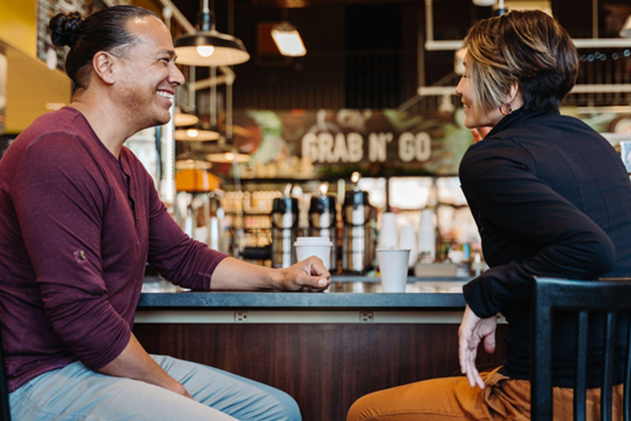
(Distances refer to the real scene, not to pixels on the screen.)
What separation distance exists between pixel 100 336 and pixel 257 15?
11.3m

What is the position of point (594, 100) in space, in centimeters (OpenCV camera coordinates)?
(433, -170, 1008)

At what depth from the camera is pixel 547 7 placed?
734 cm

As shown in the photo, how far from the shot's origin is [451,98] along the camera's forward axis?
10.1m

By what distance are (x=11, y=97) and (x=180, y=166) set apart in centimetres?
258

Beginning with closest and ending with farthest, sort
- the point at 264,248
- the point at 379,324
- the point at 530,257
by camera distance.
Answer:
the point at 530,257 < the point at 379,324 < the point at 264,248

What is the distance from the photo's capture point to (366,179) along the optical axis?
9062mm

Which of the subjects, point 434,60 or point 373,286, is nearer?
point 373,286

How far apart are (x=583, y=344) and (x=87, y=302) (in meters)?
0.97

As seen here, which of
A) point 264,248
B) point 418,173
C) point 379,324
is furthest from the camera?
point 418,173

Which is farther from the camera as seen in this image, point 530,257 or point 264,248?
point 264,248

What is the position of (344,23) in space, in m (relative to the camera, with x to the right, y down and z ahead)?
(0.55, -3.54, 12.27)

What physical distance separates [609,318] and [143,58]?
50.6 inches

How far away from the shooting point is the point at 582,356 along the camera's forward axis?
111 centimetres

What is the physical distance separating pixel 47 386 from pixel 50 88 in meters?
2.12

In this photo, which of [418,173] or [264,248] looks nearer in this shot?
[264,248]

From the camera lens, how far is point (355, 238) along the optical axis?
3143mm

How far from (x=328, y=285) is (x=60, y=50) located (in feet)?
6.93

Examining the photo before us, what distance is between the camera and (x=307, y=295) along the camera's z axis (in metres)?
1.81

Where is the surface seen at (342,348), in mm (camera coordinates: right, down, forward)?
(84, 432, 2027)

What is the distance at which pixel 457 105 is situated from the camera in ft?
32.5

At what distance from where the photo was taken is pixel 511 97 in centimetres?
146

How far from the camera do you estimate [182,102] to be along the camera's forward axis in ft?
19.4
